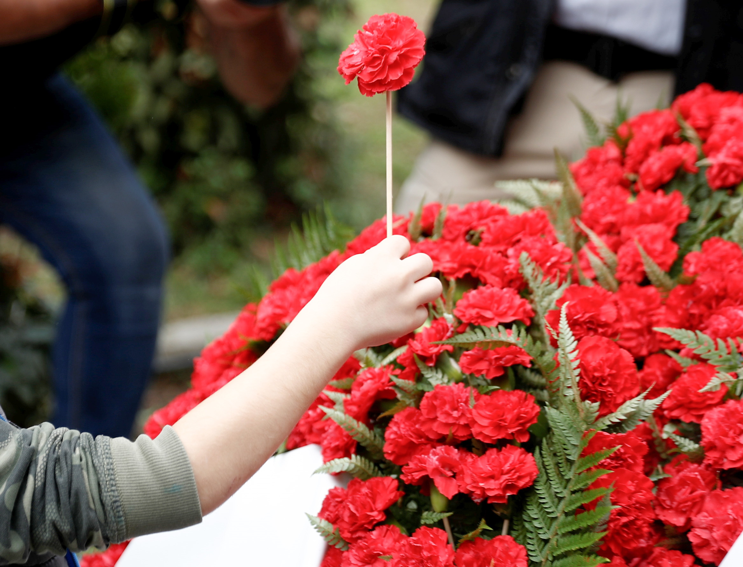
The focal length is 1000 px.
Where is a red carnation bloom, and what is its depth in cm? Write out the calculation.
Pixel: (629, 513)
Endpoints: (626, 469), (631, 556)
Size in pixels = √((631 - 626)² + (556 - 469)²) = 87 px
Physical size ≈ 6.0 cm
Distance = focal length × physical size / size in pixels = 1000 × 6.0 / 87 = 69.0 cm
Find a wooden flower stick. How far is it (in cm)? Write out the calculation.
Pixel: (385, 71)
Endpoints: (383, 16), (387, 236)
Size in pixels = √((387 - 383)² + (236 - 16)²) = 220 px
Physical size ≈ 14.9 cm
Distance = focal length × physical size / size in pixels = 1000 × 14.9 / 220 = 67.7 cm
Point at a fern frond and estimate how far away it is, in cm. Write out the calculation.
Pixel: (350, 467)
Endpoints: (313, 473), (380, 471)
Size in pixels = √((380 - 313)² + (473 - 471)²) = 67 px
Physical size ≈ 5.0 cm
Distance = focal length × physical size / size in pixels = 1000 × 5.0 / 67 = 74.6 cm
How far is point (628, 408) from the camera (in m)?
0.689
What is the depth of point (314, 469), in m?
0.788
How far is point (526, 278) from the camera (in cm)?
78.4
